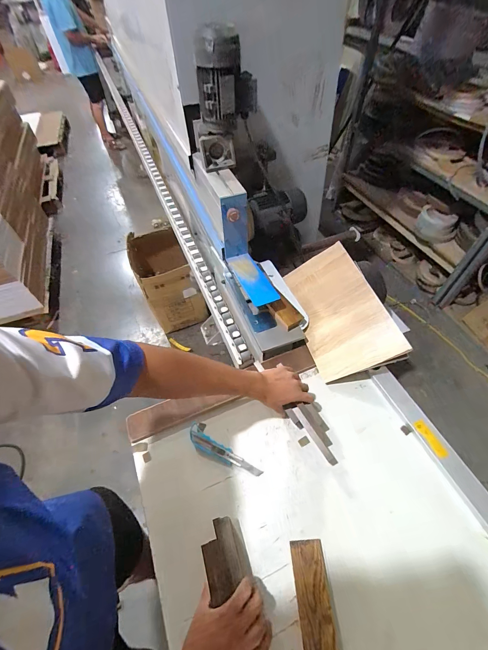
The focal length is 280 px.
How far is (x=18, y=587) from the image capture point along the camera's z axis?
0.310 metres

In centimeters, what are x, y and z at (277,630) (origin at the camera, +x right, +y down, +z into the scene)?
(6.0, 55.4, 51.3)

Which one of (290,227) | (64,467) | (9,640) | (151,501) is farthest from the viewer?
(64,467)

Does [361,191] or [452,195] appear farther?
[361,191]

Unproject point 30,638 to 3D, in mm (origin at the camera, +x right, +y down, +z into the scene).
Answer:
(-223, 328, 296)

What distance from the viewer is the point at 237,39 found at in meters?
0.690

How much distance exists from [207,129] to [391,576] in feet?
3.844

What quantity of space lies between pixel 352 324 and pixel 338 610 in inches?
23.85

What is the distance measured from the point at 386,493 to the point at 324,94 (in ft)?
4.062

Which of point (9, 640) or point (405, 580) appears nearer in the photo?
point (9, 640)

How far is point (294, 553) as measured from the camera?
55.8 cm

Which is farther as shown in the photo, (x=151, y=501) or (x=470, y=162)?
(x=470, y=162)

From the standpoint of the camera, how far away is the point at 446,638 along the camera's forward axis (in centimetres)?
49.7

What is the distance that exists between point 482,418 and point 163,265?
6.897 feet

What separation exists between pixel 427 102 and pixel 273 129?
1048mm

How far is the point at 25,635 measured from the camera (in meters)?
0.291

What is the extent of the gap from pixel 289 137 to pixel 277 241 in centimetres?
38.6

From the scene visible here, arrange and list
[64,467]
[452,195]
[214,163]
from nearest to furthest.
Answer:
[214,163] → [64,467] → [452,195]

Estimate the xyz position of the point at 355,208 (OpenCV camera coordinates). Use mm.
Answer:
(943, -986, 2391)

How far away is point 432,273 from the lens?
1.992m

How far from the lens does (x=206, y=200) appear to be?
1.411m

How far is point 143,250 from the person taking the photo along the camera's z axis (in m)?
1.881

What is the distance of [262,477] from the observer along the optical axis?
0.655 m
